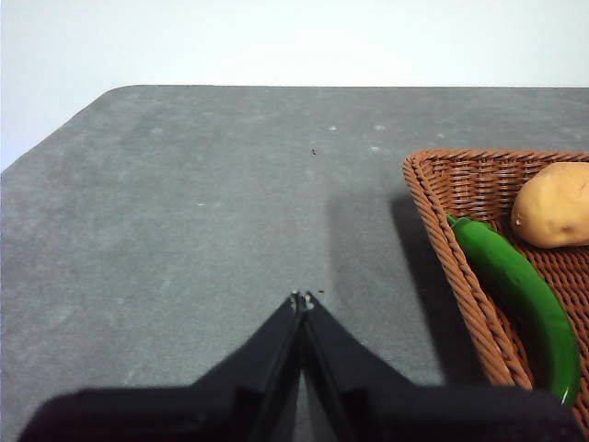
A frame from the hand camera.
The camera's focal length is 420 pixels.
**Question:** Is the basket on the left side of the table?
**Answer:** No, the basket is on the right side of the table.

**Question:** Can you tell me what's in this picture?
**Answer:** A dark gripper points toward a grey tabletop, with a brown woven basket at the right holding a long green vegetable and a rounded yellowish-tan item.

**Question:** camera to the green pepper at (x=516, y=294) distance pls
[inches] Format: JSON
**Answer:** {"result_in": 10.1}

**Question:** Work out how far the point at (x=21, y=157) is from the camera's viewpoint. [inches] Format: JSON
**Answer:** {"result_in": 19.3}

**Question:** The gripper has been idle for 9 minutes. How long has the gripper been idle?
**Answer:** 9 minutes

**Question:** Between the point at (x=37, y=199) and the green pepper at (x=516, y=294), how far is it (inches)? Format: JSON
**Answer:** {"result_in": 16.7}

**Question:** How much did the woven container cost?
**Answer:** The photo can't tell me what it cost.

